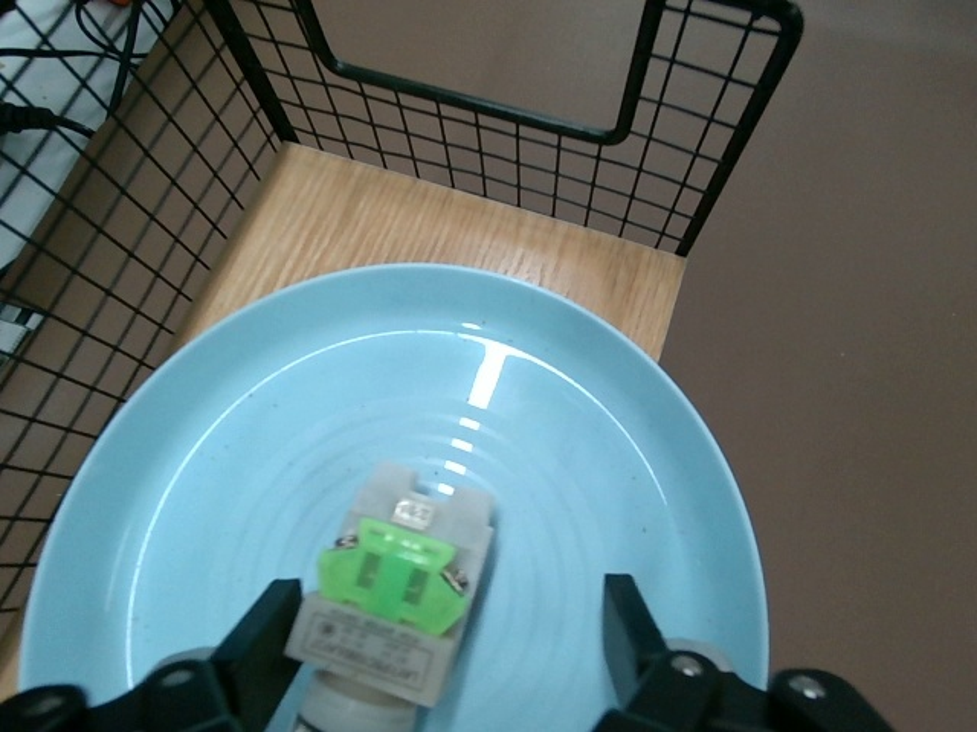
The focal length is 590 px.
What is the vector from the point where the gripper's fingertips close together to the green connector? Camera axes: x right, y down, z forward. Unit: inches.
-0.5, -0.3, -0.8

